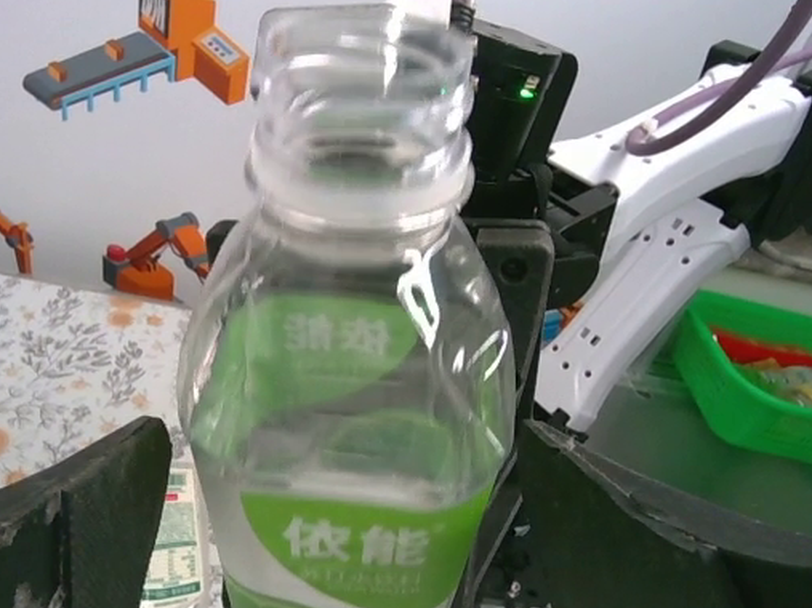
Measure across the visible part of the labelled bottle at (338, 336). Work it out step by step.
Real size ≈ 6.5 cm
Edge pixels: (181, 356), (505, 316)
Size in pixels = √((505 − 181)² + (356 − 316)²) = 326 px
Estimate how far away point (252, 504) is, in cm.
11.7
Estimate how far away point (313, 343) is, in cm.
11.2
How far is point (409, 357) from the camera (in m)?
0.112
